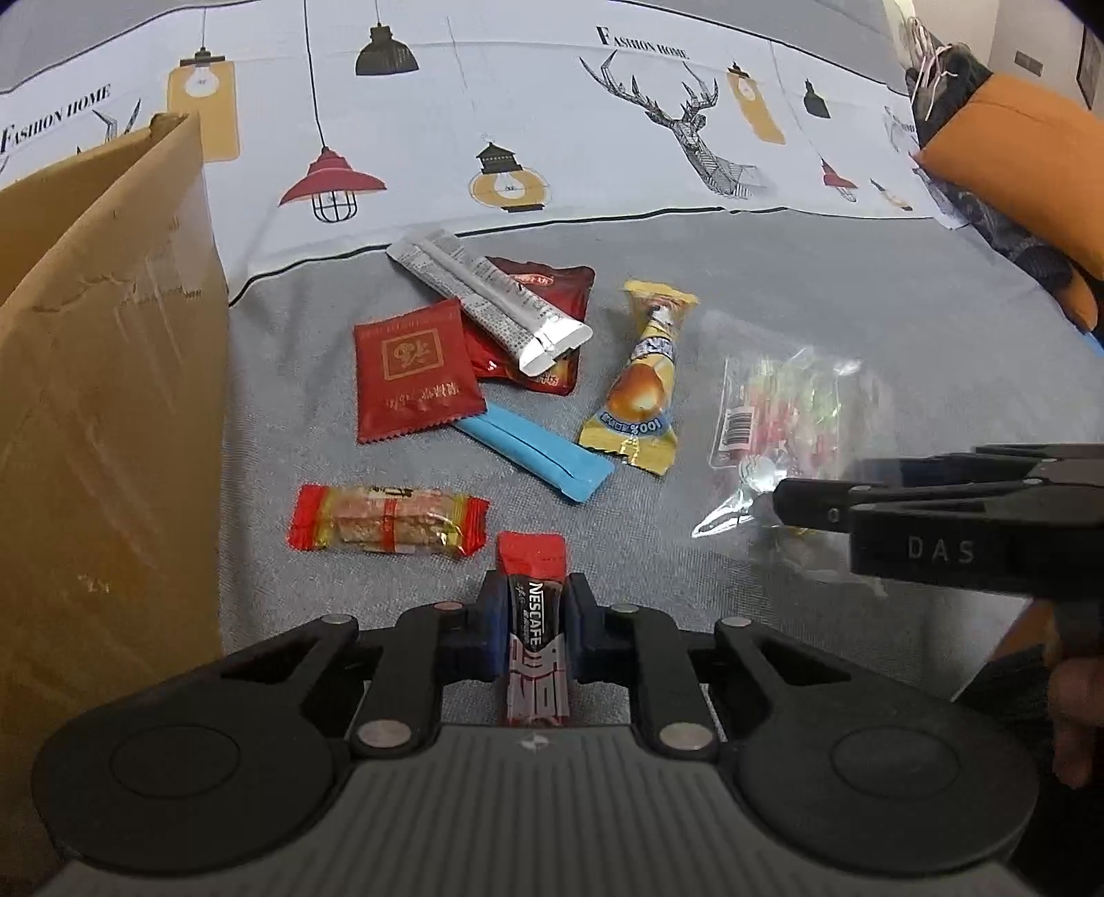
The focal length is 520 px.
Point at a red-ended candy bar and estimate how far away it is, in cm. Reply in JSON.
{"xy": [387, 528], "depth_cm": 17.2}
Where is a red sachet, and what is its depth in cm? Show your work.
Pixel: (412, 379)
Opposite edges: (357, 385), (470, 356)
Apparent size = √((470 − 357)² + (385 − 356)²) = 117 px
True size ≈ 5.4 cm
Distance from the camera = focal length × true size ÷ apparent size = 520 × 5.4 ÷ 117 = 24.0 cm
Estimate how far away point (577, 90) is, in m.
0.397
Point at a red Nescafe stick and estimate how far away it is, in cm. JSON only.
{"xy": [535, 622], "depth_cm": 13.9}
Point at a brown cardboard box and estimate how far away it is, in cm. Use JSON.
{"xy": [104, 415], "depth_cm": 9.5}
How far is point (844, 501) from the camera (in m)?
0.148
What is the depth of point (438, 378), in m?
0.222
